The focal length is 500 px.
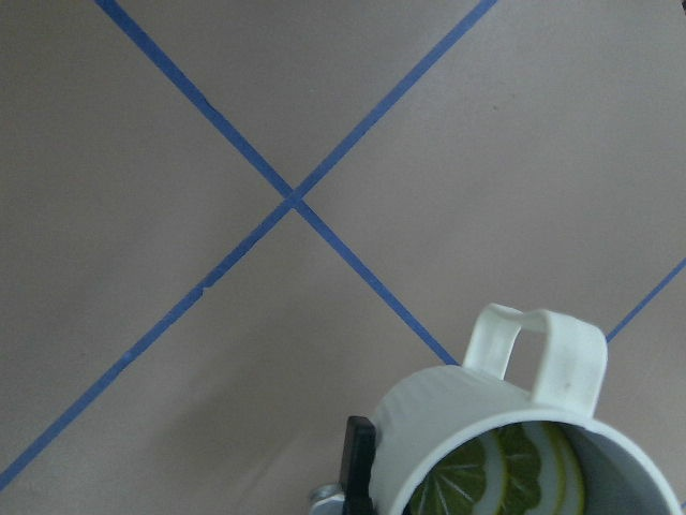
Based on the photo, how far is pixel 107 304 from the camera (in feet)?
1.27

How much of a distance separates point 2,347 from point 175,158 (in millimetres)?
191

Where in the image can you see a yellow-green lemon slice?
[503,484]

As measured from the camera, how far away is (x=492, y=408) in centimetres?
20.1

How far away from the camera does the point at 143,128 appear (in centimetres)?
35.7

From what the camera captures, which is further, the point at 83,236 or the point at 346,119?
the point at 346,119

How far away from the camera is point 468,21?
16.27 inches

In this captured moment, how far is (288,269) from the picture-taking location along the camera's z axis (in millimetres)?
429

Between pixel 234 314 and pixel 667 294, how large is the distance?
51.6 cm

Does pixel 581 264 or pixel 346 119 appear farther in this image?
pixel 581 264

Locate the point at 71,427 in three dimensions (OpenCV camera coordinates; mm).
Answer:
(-223, 137, 408)

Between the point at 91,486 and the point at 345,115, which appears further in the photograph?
the point at 91,486

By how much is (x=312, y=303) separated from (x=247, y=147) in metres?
0.15

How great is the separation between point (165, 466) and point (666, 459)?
687 millimetres

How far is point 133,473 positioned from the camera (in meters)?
0.44

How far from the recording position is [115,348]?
400 millimetres

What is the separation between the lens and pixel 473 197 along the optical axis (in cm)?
46.8

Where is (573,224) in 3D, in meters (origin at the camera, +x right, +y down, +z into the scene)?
(0.240, -0.037, 0.519)
